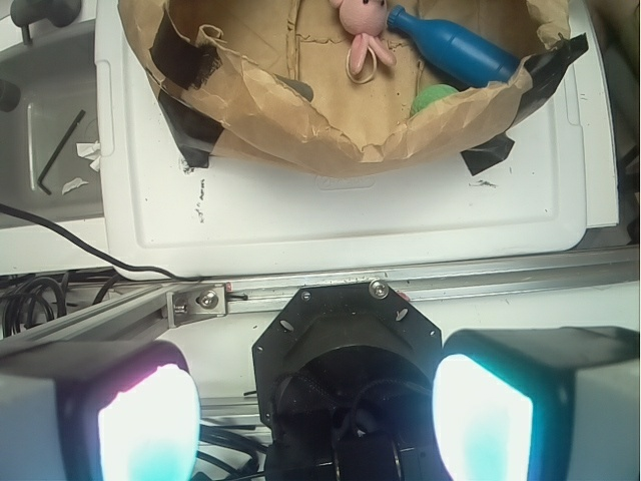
checking depth order, pixel <400, 103> or pixel <226, 125> nearer the camera? -> pixel <226, 125>
which is nearer, pixel <21, 61> or the point at <300, 120> -> point at <300, 120>
I want to know how far pixel <92, 231> is from the camera. [inches] Digits only. -> 12.9
Report the depth value at pixel <548, 237>. [inches] Digits only. -> 10.7
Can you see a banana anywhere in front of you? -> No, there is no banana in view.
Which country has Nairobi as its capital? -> Kenya
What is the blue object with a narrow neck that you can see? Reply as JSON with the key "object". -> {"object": "bottle"}
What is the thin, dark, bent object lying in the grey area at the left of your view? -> It looks like a hex key.
